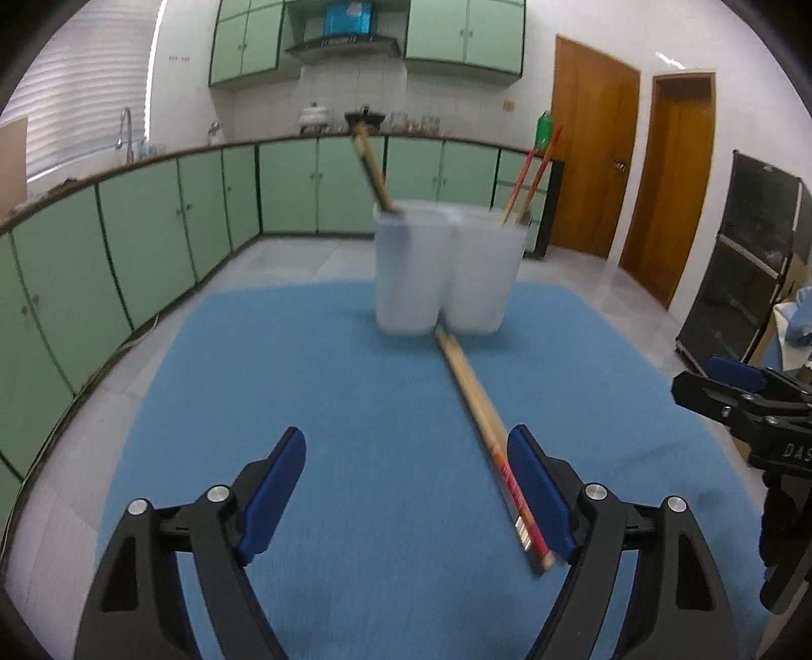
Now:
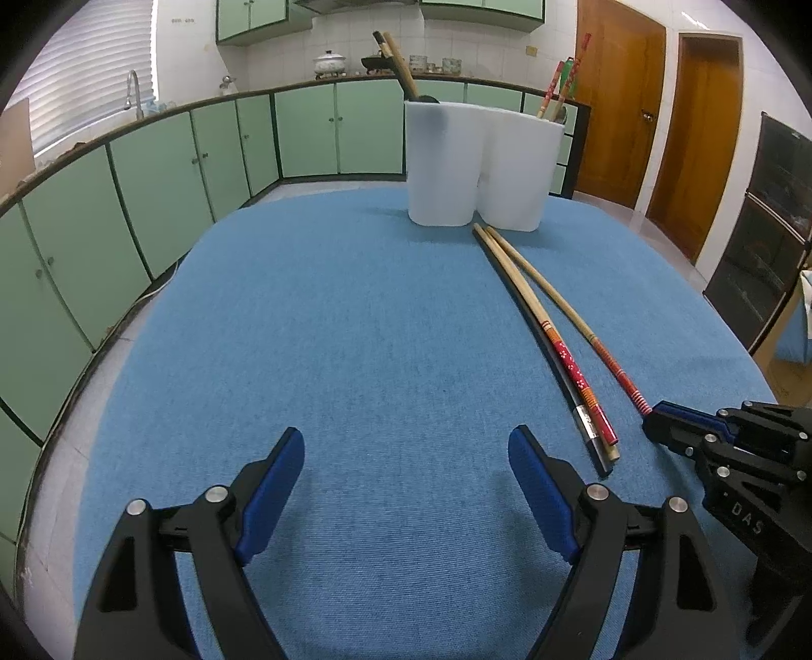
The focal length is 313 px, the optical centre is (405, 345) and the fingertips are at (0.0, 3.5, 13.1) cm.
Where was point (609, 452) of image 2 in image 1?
[542, 561]
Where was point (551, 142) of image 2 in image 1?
[514, 249]
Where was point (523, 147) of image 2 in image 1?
[486, 256]
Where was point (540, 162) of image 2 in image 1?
[502, 269]
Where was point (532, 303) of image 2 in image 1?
[483, 424]
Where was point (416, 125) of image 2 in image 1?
[385, 241]
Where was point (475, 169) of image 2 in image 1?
[439, 279]
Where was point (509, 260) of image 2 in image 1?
[467, 374]
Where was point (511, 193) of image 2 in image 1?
[474, 299]
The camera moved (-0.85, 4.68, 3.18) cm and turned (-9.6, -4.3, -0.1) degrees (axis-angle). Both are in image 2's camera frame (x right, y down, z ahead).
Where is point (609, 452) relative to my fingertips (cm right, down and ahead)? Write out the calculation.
Same point in image 1: (542, 561)
Lens distortion: too large to triangulate
Depth ≈ 12.3 cm
Right of the camera ≈ 10.0 cm
Down from the camera ≈ 5.2 cm
Offset = (right, down, depth) − fingertips = (10.0, 5.2, 12.3) − (0.0, 3.5, 13.1) = (10.0, 1.7, -0.8) cm
Between the fingers? no
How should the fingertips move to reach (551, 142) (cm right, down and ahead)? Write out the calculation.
Same point in image 1: (514, 249)
Lens distortion: too large to triangulate
Depth ≈ 21.4 cm
Right of the camera ≈ 13.1 cm
Down from the camera ≈ -18.2 cm
Offset = (right, down, depth) − fingertips = (13.1, -18.2, 21.4) − (0.0, 3.5, 13.1) = (13.1, -21.7, 8.3) cm
Between the fingers? no
